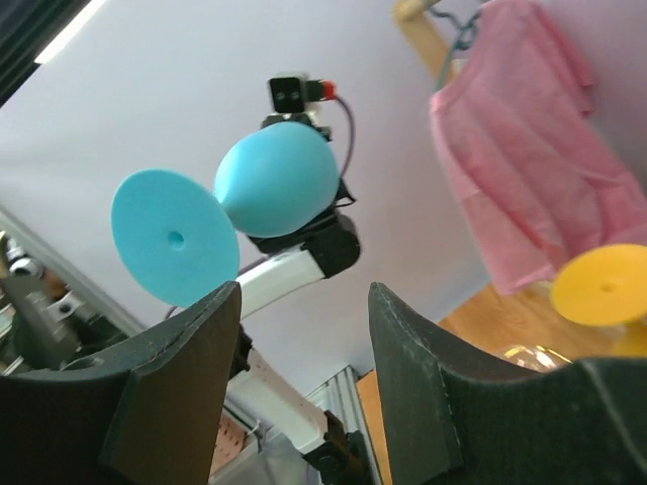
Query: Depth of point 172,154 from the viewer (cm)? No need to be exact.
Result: About 80 cm.
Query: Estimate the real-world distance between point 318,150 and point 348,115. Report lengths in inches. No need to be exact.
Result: roughly 22 in
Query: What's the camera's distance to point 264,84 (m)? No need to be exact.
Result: It's roughly 0.77 m from the lens.
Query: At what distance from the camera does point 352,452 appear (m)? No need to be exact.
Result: Looks like 0.76 m.
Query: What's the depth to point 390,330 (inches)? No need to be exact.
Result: It's 4 in away.
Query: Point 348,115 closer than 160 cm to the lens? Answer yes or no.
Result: yes
